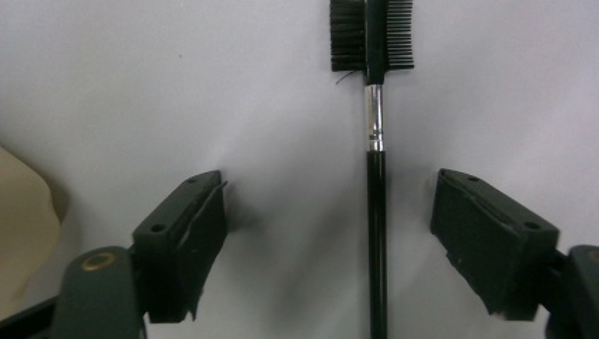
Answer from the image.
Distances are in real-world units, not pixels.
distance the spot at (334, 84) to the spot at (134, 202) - 0.08 m.
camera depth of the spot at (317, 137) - 0.10 m.
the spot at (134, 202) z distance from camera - 0.10 m.
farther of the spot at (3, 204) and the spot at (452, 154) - The spot at (452, 154).
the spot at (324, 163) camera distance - 0.10 m.
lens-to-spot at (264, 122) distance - 0.10 m.
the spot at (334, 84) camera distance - 0.10 m.
